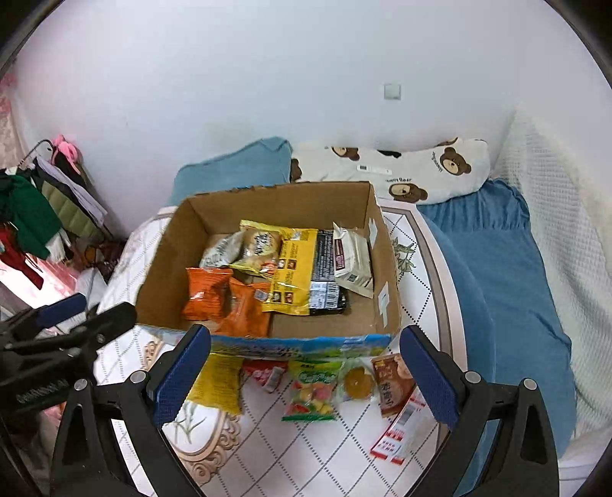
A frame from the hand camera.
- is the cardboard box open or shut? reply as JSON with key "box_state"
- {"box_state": "open"}
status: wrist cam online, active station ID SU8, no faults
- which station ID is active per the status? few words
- station SU8
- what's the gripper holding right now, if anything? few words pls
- nothing, jaws are empty
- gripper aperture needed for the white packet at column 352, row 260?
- 5.4 cm
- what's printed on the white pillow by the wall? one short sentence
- It has brown bear faces printed on it.
